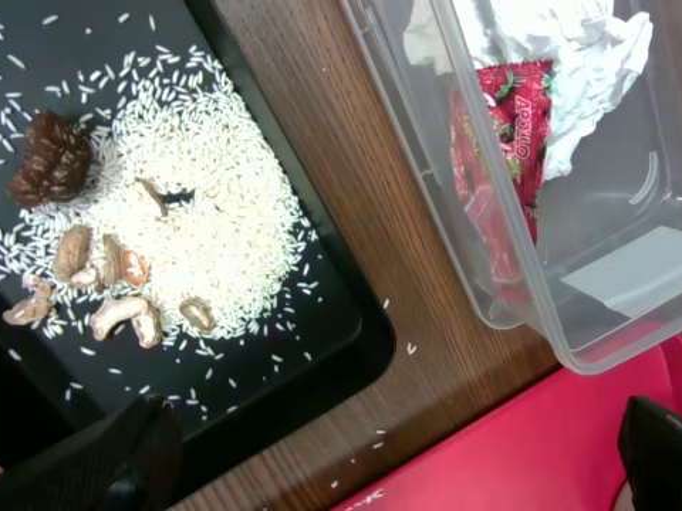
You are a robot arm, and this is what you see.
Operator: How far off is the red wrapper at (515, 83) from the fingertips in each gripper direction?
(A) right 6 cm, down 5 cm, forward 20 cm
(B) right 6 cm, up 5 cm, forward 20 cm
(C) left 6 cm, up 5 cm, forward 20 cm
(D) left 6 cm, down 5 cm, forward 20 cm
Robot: (B) right 6 cm, up 5 cm, forward 20 cm
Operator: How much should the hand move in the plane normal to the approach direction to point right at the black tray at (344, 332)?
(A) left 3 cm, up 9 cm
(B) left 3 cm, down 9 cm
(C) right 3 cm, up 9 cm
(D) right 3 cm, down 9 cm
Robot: (B) left 3 cm, down 9 cm
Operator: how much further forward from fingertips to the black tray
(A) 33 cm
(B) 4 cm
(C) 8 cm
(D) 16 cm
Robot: (D) 16 cm
